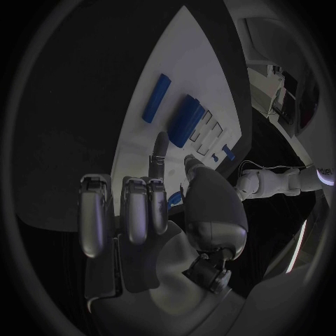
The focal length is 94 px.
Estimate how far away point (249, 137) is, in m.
0.372
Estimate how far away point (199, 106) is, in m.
0.108
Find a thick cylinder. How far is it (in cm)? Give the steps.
Position in the image: (185, 119)
Edges: (174, 115), (195, 127)
Apparent size = √((195 - 174)² + (127 - 115)²) = 24 px
True size ≈ 3.3 cm
Depth = focal length × true size / apparent size = 94 × 3.3 / 24 = 12.9 cm
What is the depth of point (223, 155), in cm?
31.6
